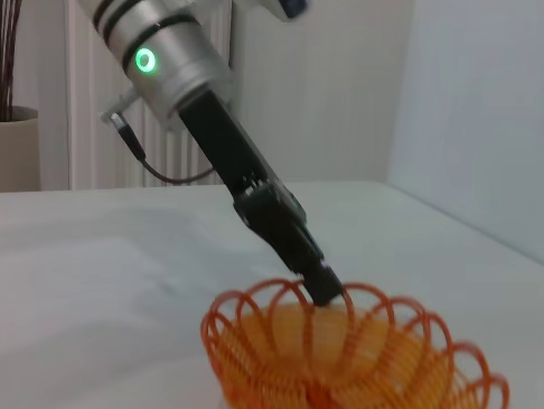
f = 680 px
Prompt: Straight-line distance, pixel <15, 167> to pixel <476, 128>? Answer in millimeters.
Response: Roughly 1487 mm

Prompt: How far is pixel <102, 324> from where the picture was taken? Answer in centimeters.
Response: Roughly 43.9 cm

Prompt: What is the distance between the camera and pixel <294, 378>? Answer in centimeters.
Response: Roughly 36.6 cm

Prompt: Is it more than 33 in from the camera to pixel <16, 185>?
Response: Yes

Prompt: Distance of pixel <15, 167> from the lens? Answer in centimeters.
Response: Roughly 187.0 cm

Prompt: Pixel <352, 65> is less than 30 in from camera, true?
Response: No

